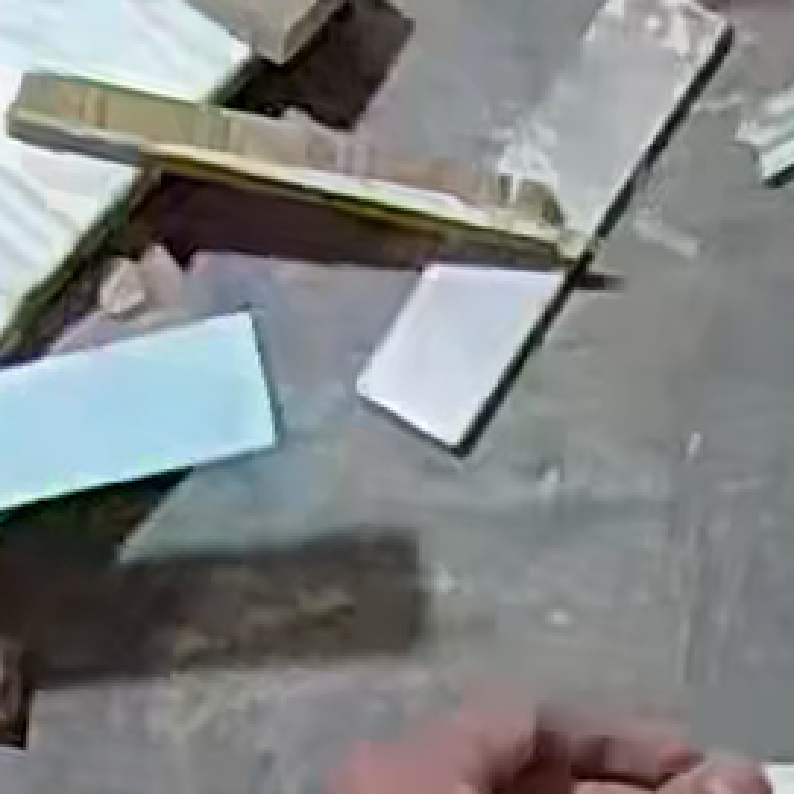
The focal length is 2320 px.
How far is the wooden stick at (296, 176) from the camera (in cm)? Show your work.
Opposite edges: (11, 101), (585, 236)
Real span ≈ 14.7 cm
Span in the image = √((585 - 11)² + (236 - 101)²) = 590 px
Distance = focal length × real span / span in the image = 2320 × 14.7 / 590 = 57.8 cm
